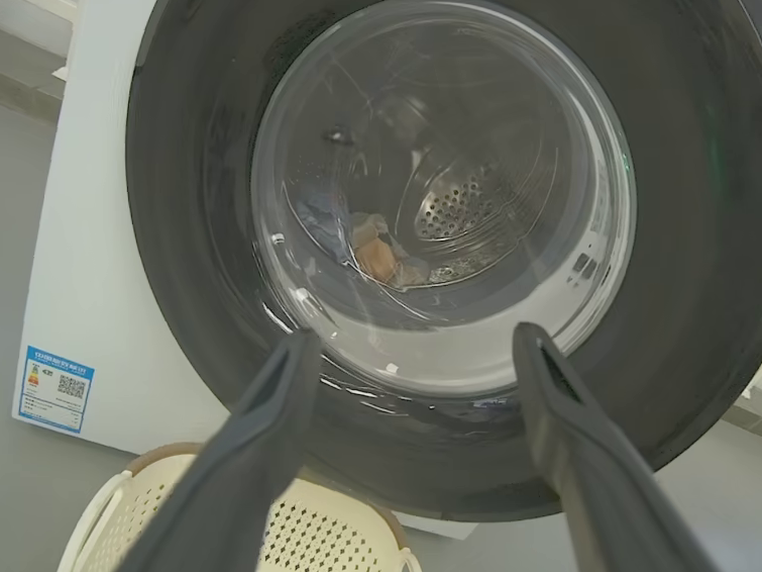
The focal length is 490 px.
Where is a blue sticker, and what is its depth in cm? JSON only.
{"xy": [57, 379], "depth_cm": 46.8}
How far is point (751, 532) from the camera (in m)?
1.05
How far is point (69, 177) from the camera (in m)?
0.38
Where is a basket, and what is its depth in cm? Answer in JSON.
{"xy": [335, 559], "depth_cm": 51.5}
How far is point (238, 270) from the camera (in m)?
0.41
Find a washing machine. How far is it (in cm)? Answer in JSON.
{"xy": [434, 116], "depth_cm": 41.0}
